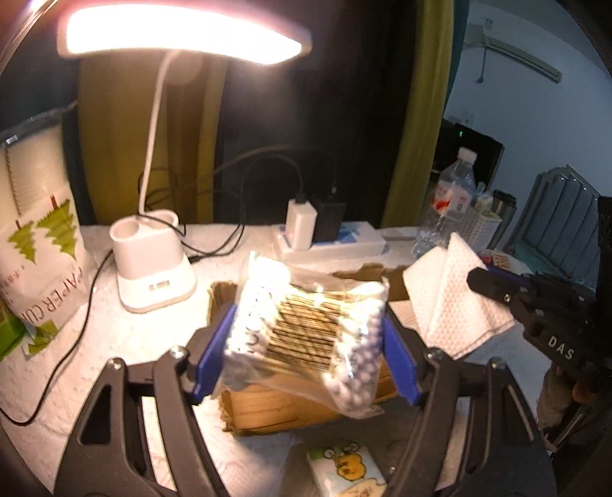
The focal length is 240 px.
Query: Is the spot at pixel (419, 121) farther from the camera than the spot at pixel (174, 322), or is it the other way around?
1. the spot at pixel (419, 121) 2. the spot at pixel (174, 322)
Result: 1
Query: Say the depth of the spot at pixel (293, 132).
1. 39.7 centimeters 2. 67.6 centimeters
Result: 2
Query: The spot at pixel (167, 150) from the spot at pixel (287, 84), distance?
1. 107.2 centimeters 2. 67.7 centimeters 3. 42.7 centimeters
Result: 3
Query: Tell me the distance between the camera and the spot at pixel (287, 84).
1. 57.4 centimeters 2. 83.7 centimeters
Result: 1
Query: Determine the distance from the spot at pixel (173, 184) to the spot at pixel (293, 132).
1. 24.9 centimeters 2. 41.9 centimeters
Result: 2
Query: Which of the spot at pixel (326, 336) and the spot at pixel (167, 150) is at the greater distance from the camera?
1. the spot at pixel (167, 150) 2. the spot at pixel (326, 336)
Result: 1
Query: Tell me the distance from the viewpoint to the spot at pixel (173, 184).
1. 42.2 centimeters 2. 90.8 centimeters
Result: 1
